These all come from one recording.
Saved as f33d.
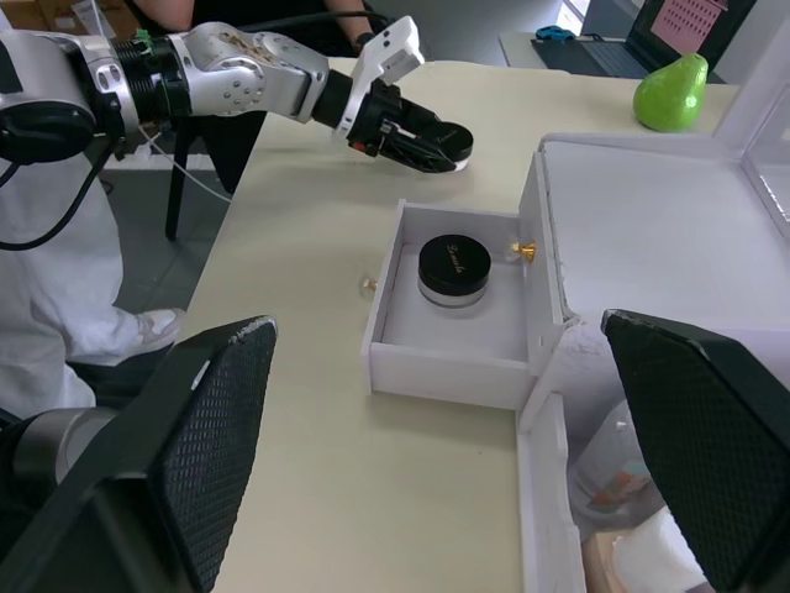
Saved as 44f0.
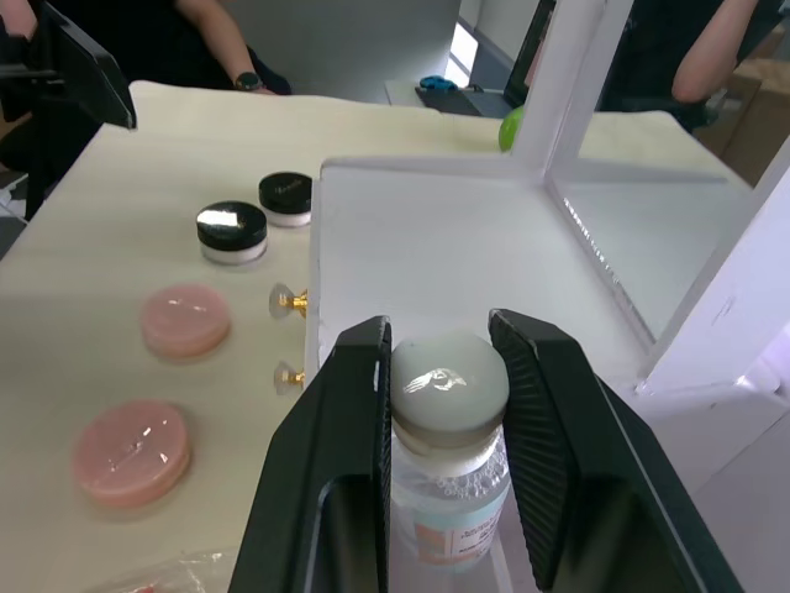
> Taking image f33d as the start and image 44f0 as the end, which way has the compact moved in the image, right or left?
Left.
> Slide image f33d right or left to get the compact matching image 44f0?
Left.
